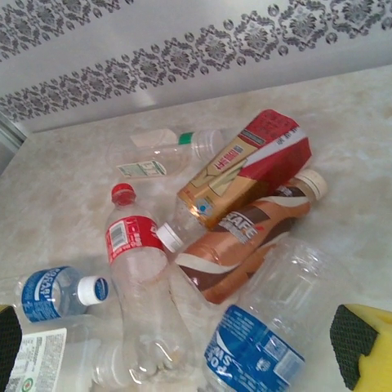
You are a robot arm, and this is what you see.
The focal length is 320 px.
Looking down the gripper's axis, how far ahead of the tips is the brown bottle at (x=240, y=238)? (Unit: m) 0.169 m
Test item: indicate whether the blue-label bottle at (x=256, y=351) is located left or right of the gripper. right
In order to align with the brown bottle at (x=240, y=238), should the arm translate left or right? right
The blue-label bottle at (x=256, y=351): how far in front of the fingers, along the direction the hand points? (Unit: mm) 82 mm
